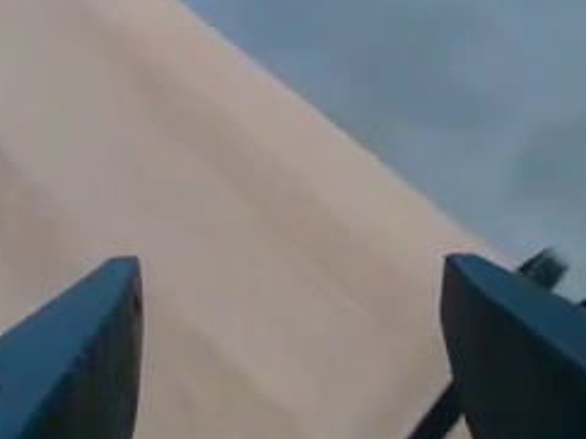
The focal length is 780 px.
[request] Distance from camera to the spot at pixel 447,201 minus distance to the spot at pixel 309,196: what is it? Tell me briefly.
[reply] Roughly 1.13 m farther from the camera.
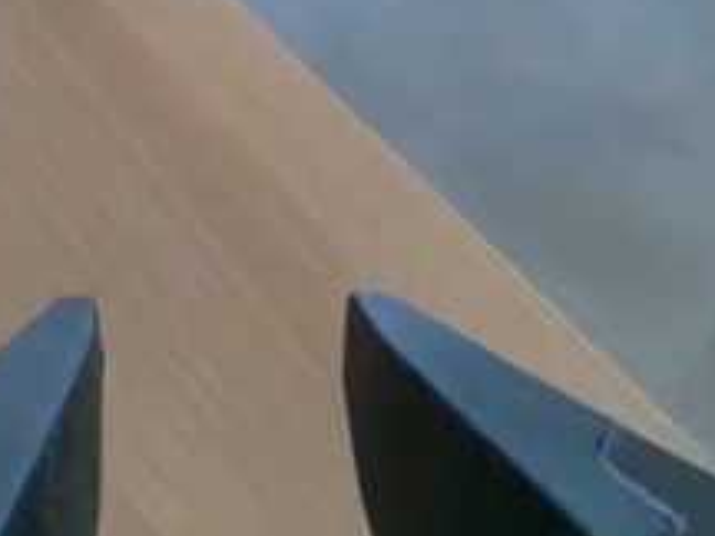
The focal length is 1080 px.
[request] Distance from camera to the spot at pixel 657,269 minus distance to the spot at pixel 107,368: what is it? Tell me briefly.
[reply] Roughly 1.25 m farther from the camera.
